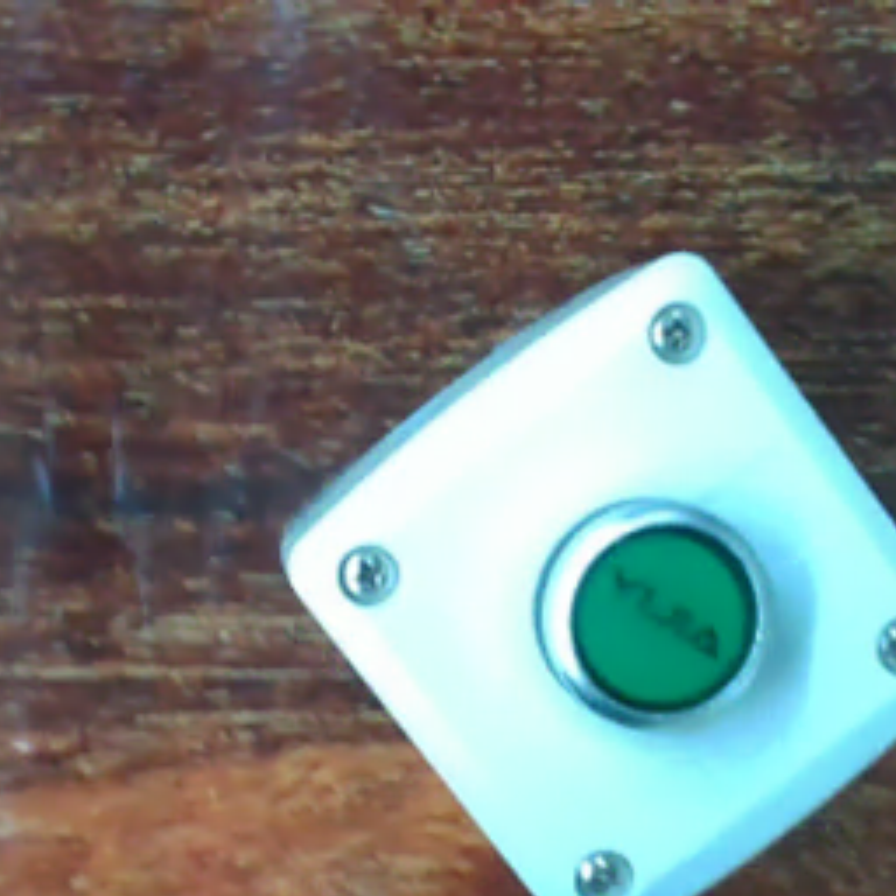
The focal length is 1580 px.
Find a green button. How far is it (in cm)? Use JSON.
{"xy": [666, 593], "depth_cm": 19.7}
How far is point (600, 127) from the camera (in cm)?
27.7
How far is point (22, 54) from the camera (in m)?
0.267
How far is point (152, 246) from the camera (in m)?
0.272
